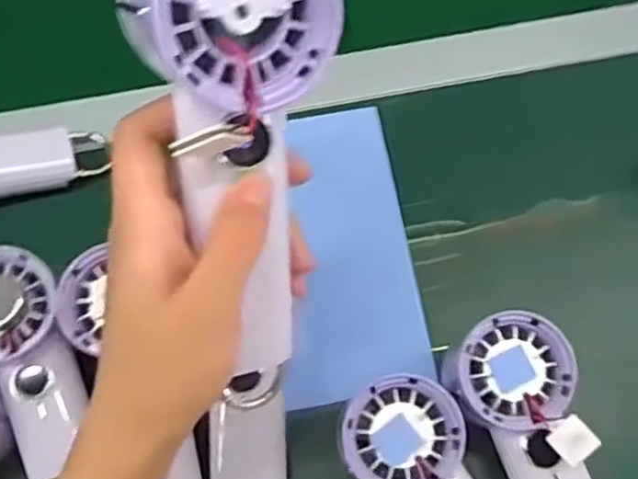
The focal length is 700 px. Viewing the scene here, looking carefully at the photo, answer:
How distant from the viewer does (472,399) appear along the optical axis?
1.195 ft

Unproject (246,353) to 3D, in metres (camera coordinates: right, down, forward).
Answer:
(-0.028, 0.046, 0.280)

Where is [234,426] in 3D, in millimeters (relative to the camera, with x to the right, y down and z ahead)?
(-47, 107, 396)

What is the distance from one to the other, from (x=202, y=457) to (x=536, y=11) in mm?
595

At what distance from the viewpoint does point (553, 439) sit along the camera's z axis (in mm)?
353

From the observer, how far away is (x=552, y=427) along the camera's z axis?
0.356 metres

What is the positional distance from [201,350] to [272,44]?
0.115 m

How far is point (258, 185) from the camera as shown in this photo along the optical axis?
0.264m

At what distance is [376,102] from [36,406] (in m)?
0.300

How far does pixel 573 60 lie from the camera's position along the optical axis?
1.724 feet

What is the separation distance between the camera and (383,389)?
0.365 m

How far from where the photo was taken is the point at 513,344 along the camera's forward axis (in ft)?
1.221

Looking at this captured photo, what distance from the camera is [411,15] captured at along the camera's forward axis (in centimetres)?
78.3

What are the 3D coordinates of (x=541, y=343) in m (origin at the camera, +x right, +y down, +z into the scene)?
(0.123, 0.058, 0.375)

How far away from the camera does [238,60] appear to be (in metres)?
0.251

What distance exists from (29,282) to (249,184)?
20.4cm
